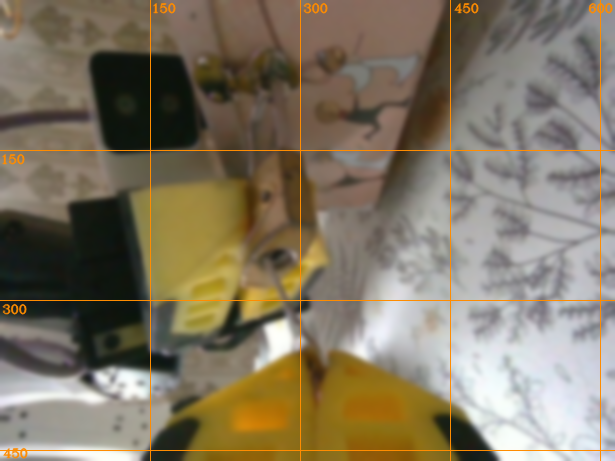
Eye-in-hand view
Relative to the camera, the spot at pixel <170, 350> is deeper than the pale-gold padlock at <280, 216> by 54 mm.
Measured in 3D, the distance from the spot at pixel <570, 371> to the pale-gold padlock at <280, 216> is 93 mm.
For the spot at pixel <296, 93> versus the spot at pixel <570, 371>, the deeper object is the spot at pixel <296, 93>.
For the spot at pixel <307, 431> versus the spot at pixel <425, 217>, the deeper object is the spot at pixel <425, 217>.
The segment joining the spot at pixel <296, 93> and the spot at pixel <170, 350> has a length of 107 mm.
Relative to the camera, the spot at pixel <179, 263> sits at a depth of 100 mm.
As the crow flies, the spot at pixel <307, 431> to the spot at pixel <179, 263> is 59 mm.
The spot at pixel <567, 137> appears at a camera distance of 111 mm.
